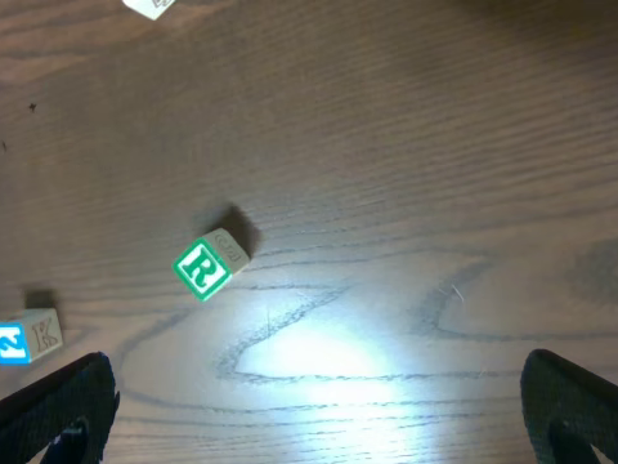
gripper tip distance to the gift-picture cube at 25,337: 27.6 centimetres.
